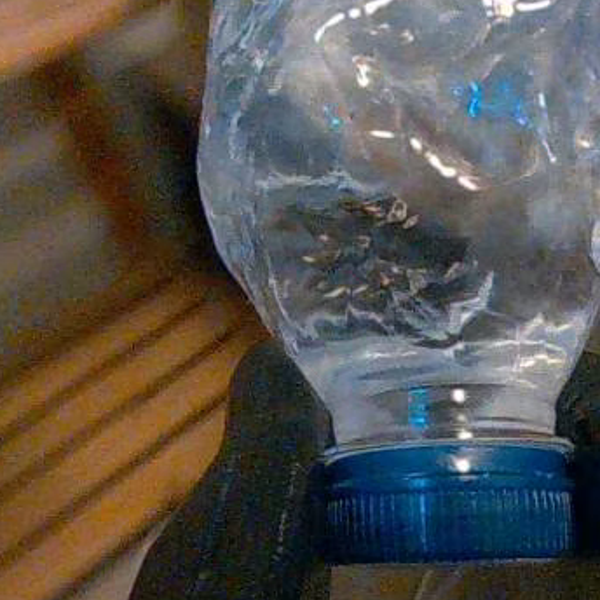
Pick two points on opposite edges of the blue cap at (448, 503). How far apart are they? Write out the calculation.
Physical size ≈ 1.1 cm
Opposite edges: (447, 441), (449, 560)
Apparent size = √((449 - 447)² + (560 - 441)²) = 119 px
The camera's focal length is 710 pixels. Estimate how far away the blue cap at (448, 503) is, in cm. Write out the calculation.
Depth = focal length × physical size / apparent size = 710 × 1.1 / 119 = 6.6 cm
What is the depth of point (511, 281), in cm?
8.0
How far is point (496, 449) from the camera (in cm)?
7.1
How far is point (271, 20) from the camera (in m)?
0.087
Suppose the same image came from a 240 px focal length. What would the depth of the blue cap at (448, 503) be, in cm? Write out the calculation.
Depth = focal length × physical size / apparent size = 240 × 1.1 / 119 = 2.2 cm
